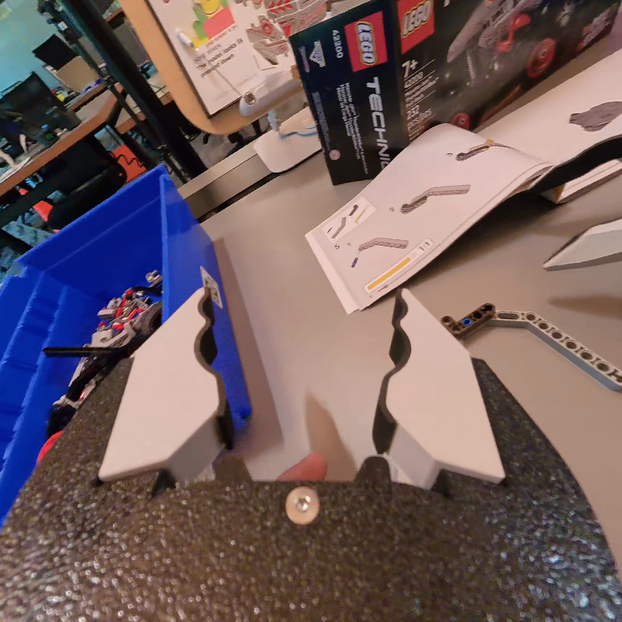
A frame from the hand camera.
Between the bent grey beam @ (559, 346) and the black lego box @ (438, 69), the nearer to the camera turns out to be the bent grey beam.
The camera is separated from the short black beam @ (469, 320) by 0.178 meters.
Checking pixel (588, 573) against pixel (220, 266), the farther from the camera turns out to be pixel (220, 266).
